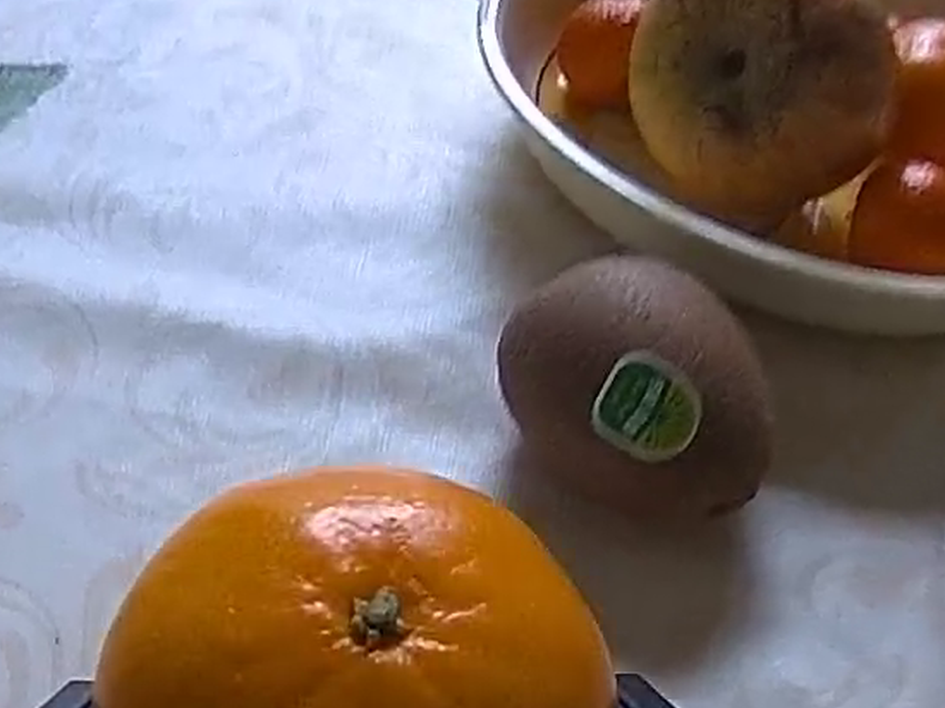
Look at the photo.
If you covered the left half of this photo with your hand, would most of the kiwi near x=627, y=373 still be visible?
=> Yes
If the camera swivels sideways, in which direction, left or right, is the kiwi lost before it is ever centred?
=> Left
